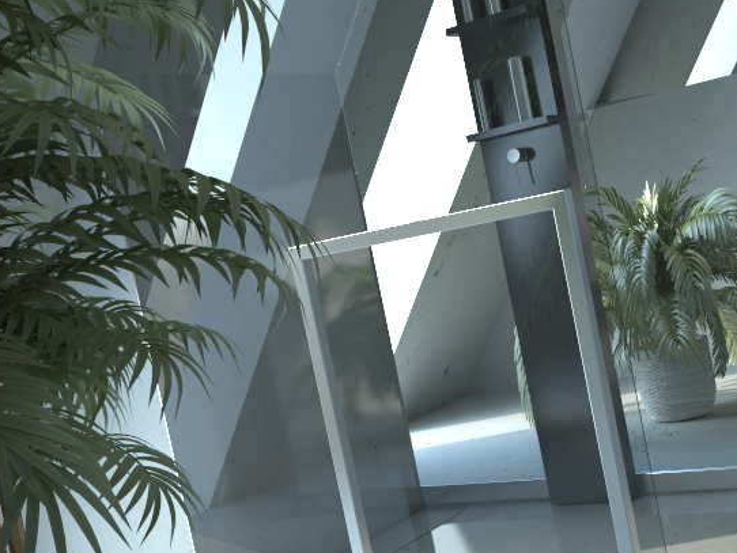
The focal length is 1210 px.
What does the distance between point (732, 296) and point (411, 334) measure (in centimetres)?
107

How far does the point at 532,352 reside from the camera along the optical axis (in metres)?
2.33

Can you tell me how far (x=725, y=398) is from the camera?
3162mm

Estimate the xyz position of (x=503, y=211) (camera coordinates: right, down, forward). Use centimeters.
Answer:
(24, -12, 218)

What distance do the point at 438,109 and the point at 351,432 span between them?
73cm

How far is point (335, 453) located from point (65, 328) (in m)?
1.17

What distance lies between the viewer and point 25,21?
1352 millimetres

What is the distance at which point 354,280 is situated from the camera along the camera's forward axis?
2.55m

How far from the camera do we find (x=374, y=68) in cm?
245

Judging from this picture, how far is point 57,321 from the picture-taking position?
1394 mm

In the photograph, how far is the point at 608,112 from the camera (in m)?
3.24

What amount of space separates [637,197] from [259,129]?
1.13m

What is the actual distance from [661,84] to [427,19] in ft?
3.34

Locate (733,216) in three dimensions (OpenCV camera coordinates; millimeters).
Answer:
(938, -153, 3087)

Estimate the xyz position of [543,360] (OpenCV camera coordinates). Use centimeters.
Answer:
(34, 16, 232)

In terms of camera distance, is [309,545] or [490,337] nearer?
[490,337]

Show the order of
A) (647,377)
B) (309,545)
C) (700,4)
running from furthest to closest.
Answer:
(647,377) → (700,4) → (309,545)

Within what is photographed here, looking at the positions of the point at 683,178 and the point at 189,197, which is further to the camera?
the point at 683,178

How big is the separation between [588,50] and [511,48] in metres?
1.05

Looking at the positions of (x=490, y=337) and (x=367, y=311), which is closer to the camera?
(x=490, y=337)

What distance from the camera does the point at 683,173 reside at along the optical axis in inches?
124

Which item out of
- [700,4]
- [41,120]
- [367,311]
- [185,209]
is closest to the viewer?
[41,120]

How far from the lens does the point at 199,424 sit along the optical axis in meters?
2.86
